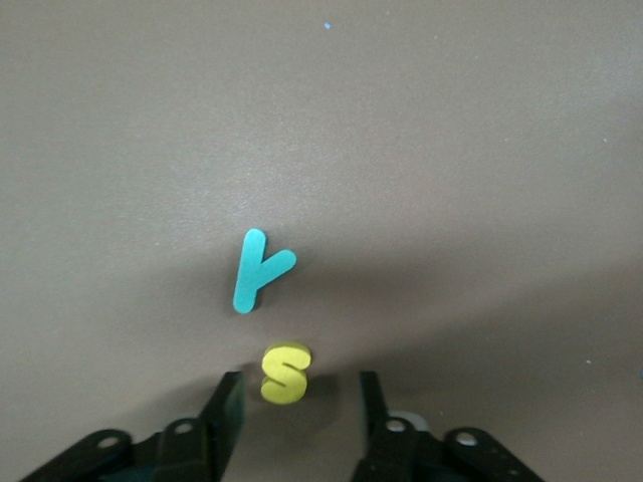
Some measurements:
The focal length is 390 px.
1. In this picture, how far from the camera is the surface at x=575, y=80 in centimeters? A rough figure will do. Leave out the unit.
18
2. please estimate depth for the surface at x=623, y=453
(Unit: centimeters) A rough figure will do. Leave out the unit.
18
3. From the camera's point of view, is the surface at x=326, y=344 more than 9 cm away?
yep
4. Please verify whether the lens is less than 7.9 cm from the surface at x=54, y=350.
nope
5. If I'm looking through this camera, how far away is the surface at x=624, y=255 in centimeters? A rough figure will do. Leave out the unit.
18
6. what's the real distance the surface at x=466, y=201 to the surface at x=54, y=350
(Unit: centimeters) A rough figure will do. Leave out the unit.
19
